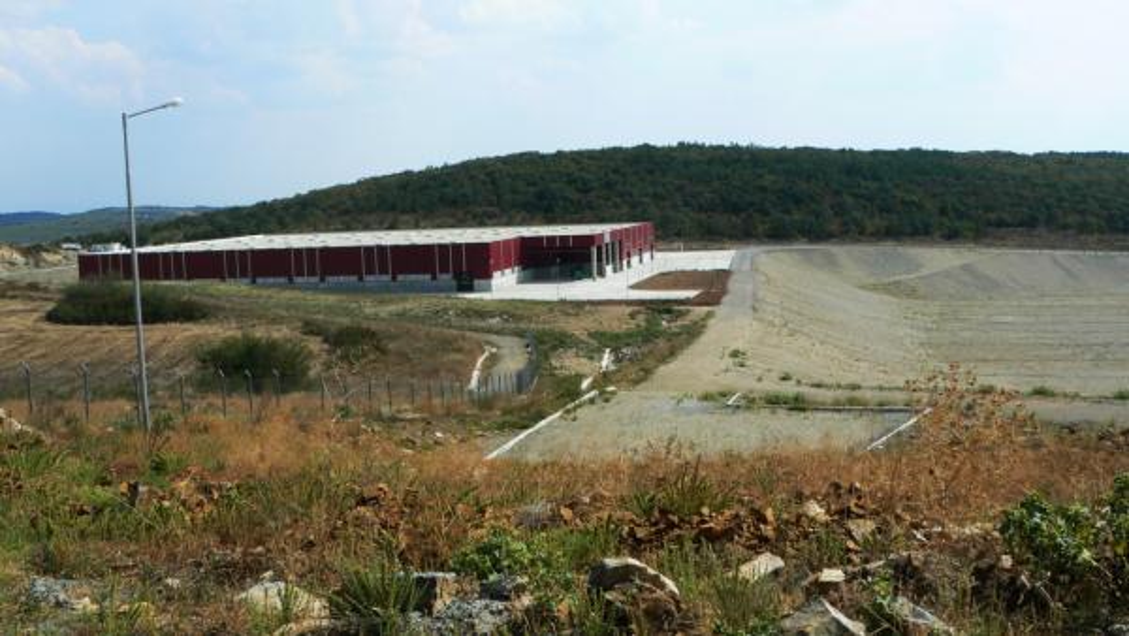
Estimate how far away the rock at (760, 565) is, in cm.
688.7
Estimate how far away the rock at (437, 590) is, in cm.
672.7
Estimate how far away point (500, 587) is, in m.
6.68
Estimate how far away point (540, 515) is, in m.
9.22
